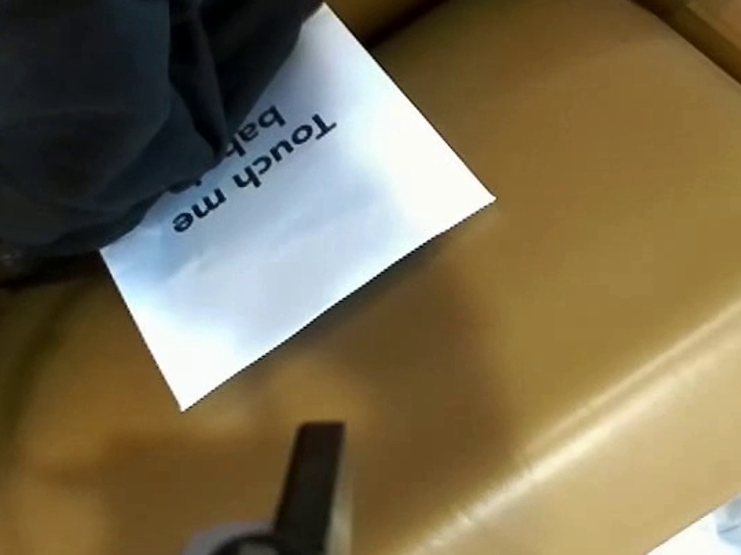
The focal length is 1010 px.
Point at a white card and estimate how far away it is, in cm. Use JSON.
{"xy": [338, 187], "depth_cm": 64.6}
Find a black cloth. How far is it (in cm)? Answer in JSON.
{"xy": [8, 29], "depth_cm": 51.4}
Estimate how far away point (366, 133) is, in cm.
66.0
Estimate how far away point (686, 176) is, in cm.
61.0
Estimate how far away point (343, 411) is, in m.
0.60
